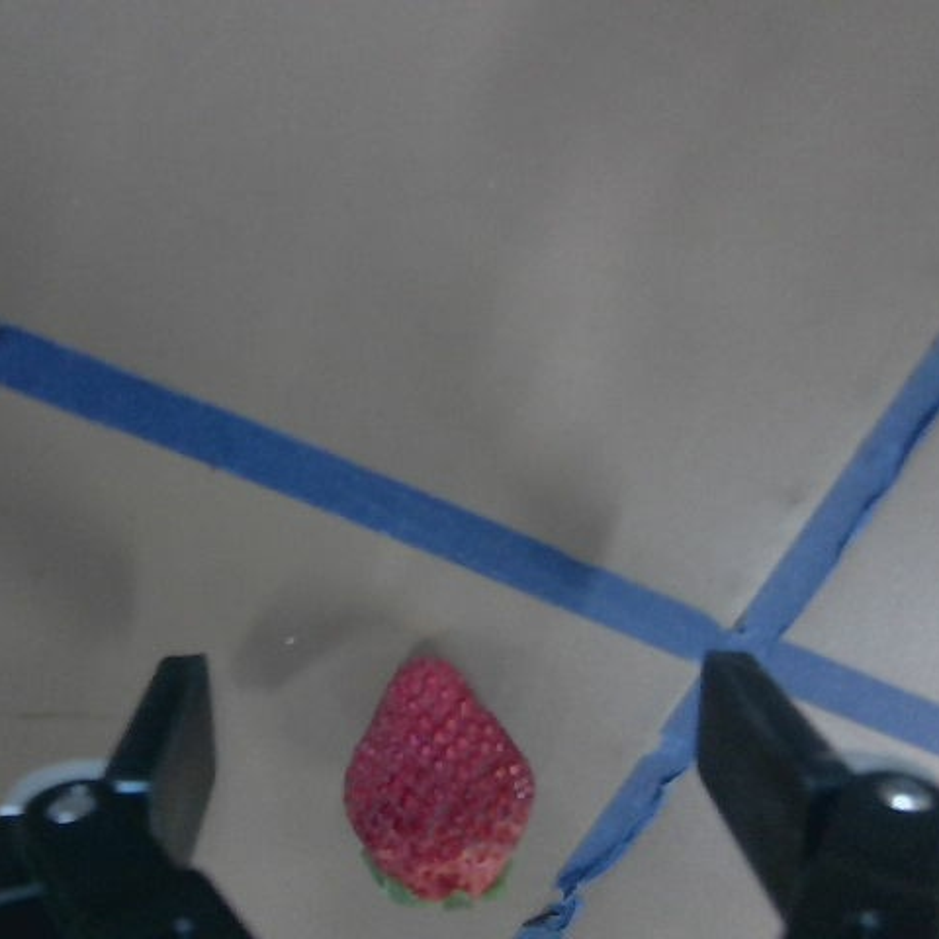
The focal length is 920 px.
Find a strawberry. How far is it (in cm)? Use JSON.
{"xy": [439, 781], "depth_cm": 14.3}
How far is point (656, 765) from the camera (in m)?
0.175
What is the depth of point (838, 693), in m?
0.172
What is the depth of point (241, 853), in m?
0.177
